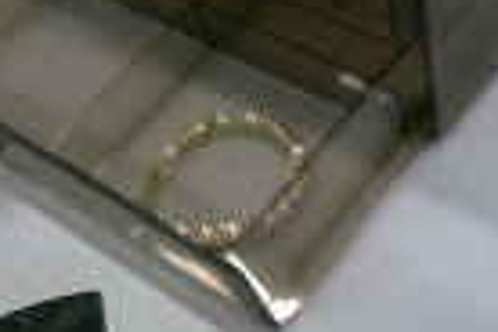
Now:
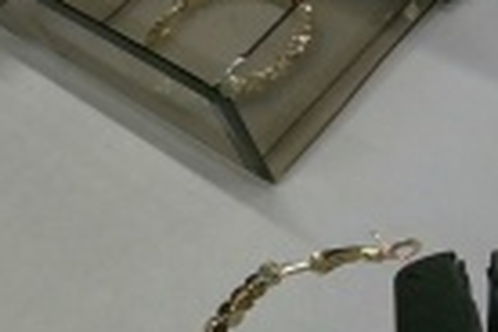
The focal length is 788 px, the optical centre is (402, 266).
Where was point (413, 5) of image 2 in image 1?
[401, 146]
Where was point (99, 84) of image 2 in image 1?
[102, 225]
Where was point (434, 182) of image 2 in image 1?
[430, 326]
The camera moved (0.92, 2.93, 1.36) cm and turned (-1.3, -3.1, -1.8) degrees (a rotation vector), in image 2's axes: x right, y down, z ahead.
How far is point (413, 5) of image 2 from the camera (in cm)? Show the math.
Same point in image 1: (401, 146)
Lens distortion: small
Without the rotation = (401, 146) rotated by (1.3, 3.1, 1.8) degrees = (448, 128)
Parallax in y = 128 - 5 = 123 px
Pixels from centre = 128 - 266 = -138 px
Depth = (focal length · move down - pixels from centre · move ahead) / parallax = (788 · 2.93 - (-138) · 1.36) / 123 = (2308.84 - (-187.68)) / 123 = 2496.52 / 123 = 20.3 cm
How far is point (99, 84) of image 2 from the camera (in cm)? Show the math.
Same point in image 1: (102, 225)
Lens distortion: small
Without the rotation = (102, 225) rotated by (1.3, 3.1, 1.8) degrees = (151, 199)
Parallax in y = 199 - 84 = 115 px
Pixels from centre = 199 - 266 = -67 px
Depth = (focal length · move down - pixels from centre · move ahead) / parallax = (788 · 2.93 - (-67) · 1.36) / 115 = (2308.84 - (-91.12)) / 115 = 2399.96 / 115 = 20.9 cm
